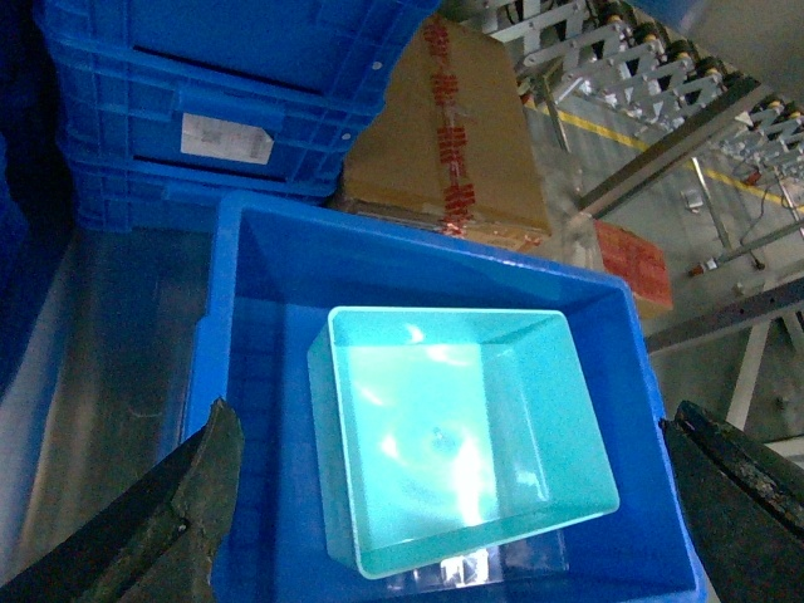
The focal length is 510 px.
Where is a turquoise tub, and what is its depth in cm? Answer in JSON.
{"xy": [459, 434], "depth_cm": 62.8}
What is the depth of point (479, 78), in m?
0.924
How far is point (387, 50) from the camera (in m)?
0.490
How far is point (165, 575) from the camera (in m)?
0.073
